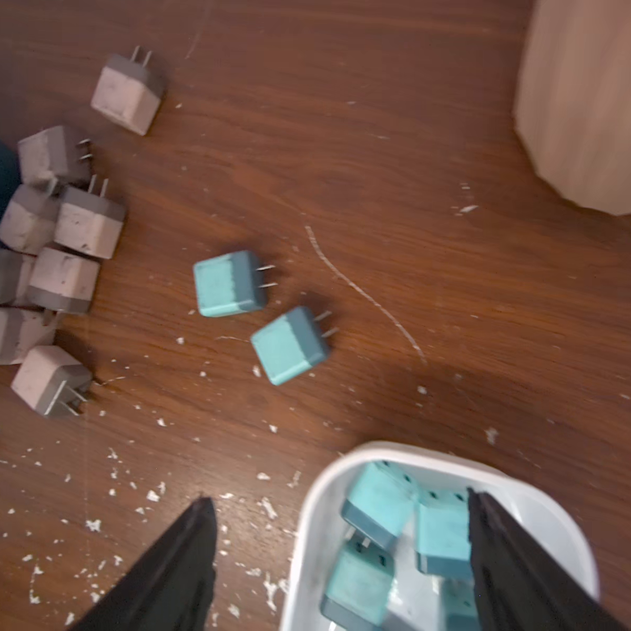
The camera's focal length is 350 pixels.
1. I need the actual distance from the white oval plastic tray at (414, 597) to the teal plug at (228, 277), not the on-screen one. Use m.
0.257 m
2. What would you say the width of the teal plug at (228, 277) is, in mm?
50 mm
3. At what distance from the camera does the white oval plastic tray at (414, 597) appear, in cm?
25.8 cm
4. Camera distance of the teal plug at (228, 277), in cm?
26.2 cm
